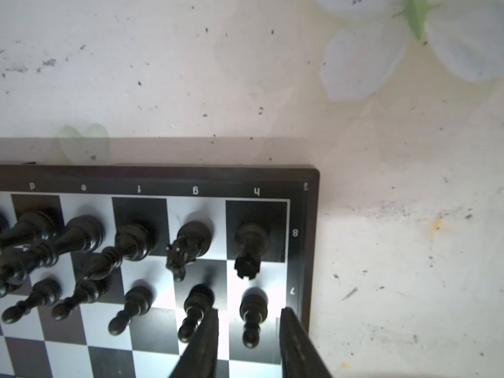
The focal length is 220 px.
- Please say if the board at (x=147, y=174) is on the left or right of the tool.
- Left
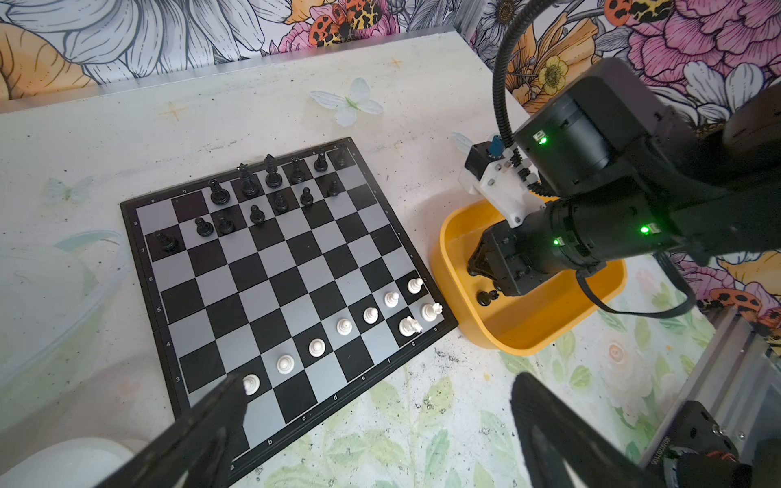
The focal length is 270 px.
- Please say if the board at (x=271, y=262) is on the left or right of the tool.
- Left
